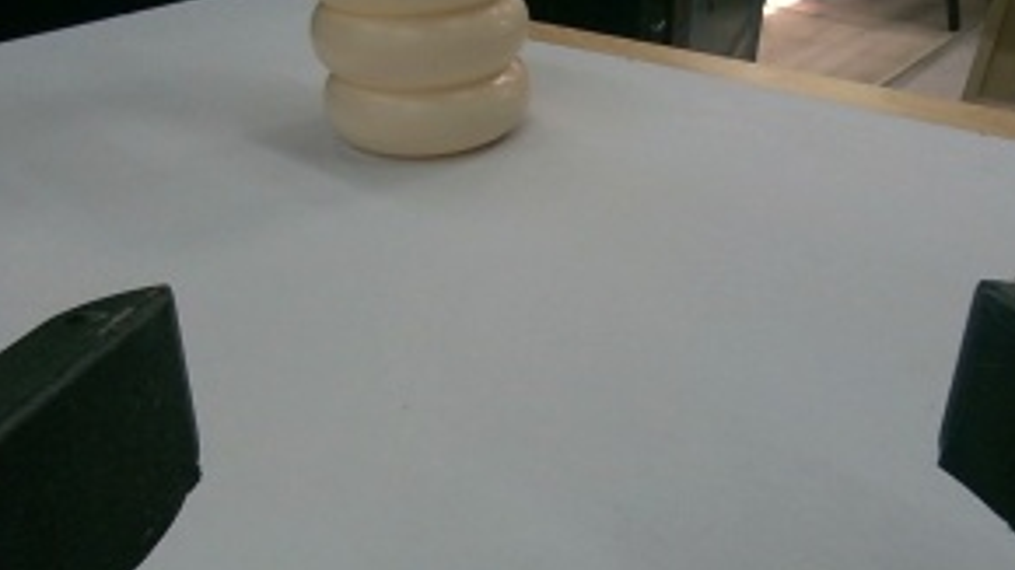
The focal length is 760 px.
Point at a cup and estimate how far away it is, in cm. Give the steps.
Position in the image: (418, 26)
Endpoints: (313, 31), (526, 31)
Size in the image = 526 - 313 = 213 px
Physical size: about 9.6 cm
Depth = focal length * physical size / size in the image = 760 * 9.6 / 213 = 34.3 cm
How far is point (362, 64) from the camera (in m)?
0.333
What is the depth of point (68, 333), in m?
0.074
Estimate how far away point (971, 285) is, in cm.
25.8
